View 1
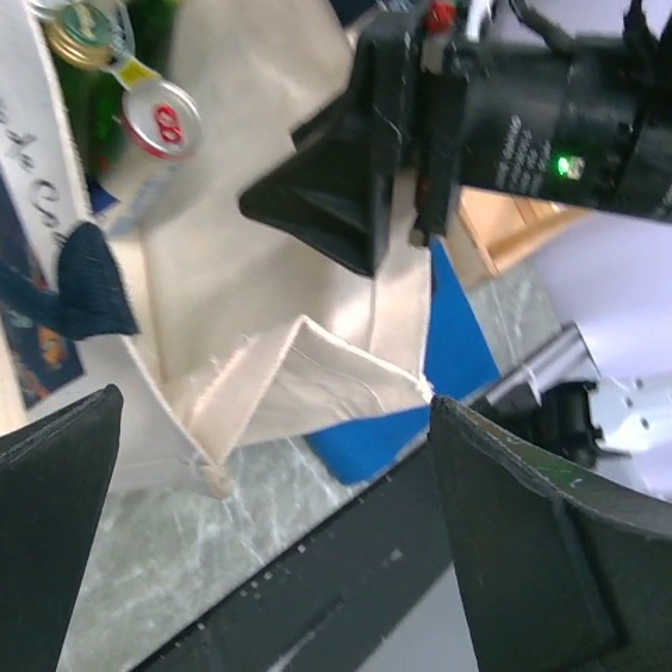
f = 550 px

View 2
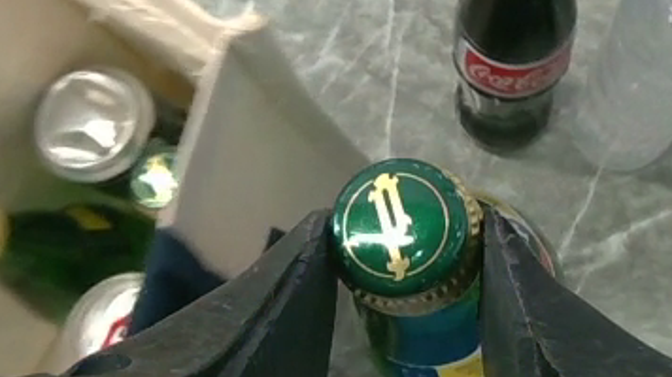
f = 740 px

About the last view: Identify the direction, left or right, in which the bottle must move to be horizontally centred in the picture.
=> left
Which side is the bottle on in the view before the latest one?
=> left
